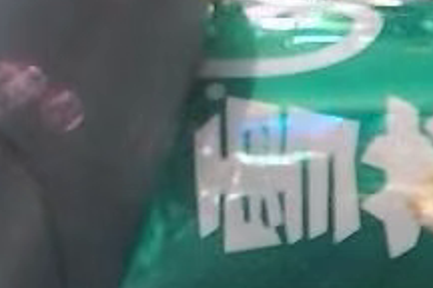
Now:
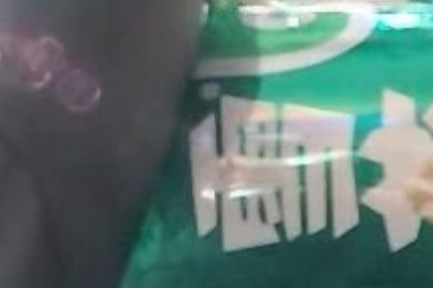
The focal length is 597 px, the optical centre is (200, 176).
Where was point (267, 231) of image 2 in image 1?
moved
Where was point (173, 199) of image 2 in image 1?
moved
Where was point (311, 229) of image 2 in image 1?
moved
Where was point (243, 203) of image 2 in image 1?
moved
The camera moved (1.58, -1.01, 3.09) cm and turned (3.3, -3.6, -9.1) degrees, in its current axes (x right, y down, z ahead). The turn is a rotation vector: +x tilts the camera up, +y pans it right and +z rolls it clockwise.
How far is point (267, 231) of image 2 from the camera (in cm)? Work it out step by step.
Match in image 1: it moved, so can't triangulate
Estimated depth ≈ 6.7 cm
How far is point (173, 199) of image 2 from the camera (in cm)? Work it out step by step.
Match in image 1: it moved, so can't triangulate
Estimated depth ≈ 6.6 cm
